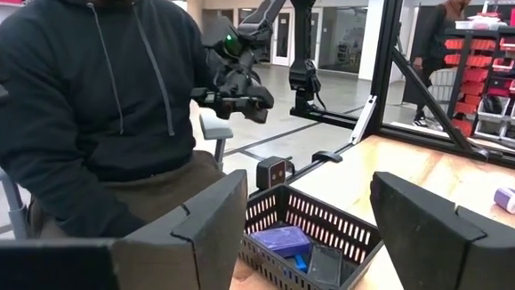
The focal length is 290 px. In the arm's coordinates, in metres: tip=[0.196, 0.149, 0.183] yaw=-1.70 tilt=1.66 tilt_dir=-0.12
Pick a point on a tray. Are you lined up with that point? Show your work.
Tray: pixel (281, 206)
Where the gripper would land if it went straight down: below the image
Offset right in the image ≈ 0.000 m
Offset up in the image ≈ 0.246 m
Image right, in the arm's axes = (cos(yaw), sin(yaw)) = (cos(-1.70), sin(-1.70)) = (-0.129, -0.992)
Image up, in the arm's axes = (-sin(yaw), cos(yaw)) = (0.992, -0.129)
Move = offset right * image right + offset up * image up = 0.000 * (-0.129, -0.992) + 0.246 * (0.992, -0.129) = (0.244, -0.032) m
Target = tip + move = (0.196, 0.149) + (0.244, -0.032) = (0.440, 0.117) m
Length of the move = sqrt(0.244^2 + (-0.032)^2) = 0.246 m
Lined up (within 0.02 m)? 0.246 >= 0.02, so no
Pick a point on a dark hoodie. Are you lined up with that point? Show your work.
Dark hoodie: pixel (105, 64)
Where the gripper would land if it went straight down: below the image
Offset right in the image ≈ -0.277 m
Offset up in the image ≈ 0.347 m
Image right, in the arm's axes = (cos(yaw), sin(yaw)) = (cos(-1.70), sin(-1.70)) = (-0.129, -0.992)
Image up, in the arm's axes = (-sin(yaw), cos(yaw)) = (0.992, -0.129)
Move = offset right * image right + offset up * image up = -0.277 * (-0.129, -0.992) + 0.347 * (0.992, -0.129) = (0.380, 0.230) m
Target = tip + move = (0.196, 0.149) + (0.380, 0.230) = (0.576, 0.379) m
Length of the move = sqrt(0.380^2 + 0.230^2) = 0.444 m
Lined up (within 0.02 m)? 0.444 >= 0.02, so no
